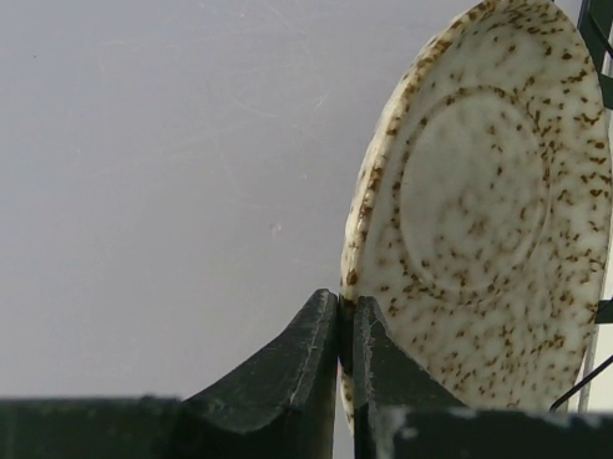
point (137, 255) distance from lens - 30.6 cm.
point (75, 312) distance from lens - 29.5 cm.
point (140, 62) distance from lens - 29.7 cm.
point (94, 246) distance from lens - 29.6 cm.
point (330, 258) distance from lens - 35.8 cm.
